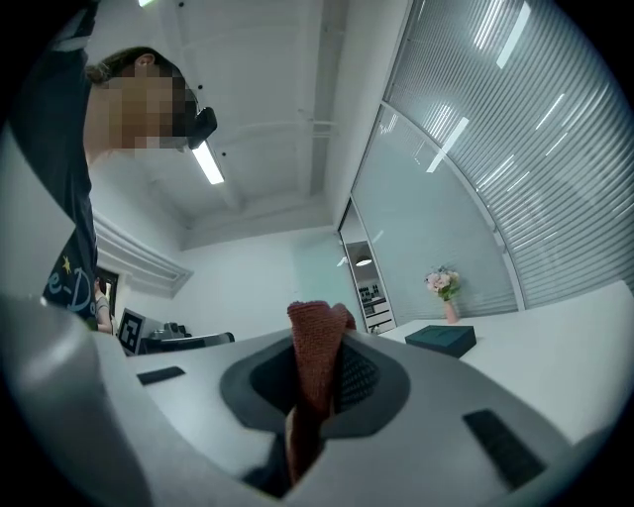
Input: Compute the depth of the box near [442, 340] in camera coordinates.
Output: About 14.6 inches
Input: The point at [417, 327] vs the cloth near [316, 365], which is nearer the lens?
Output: The cloth near [316, 365]
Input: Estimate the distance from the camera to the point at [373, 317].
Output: About 107.1 inches
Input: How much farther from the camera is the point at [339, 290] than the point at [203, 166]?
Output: About 36.0 inches
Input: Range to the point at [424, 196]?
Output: About 31.2 inches
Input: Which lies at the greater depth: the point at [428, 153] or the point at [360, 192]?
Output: The point at [360, 192]
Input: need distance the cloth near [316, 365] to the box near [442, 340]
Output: About 21.9 inches
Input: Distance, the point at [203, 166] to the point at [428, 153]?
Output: About 86.6 inches
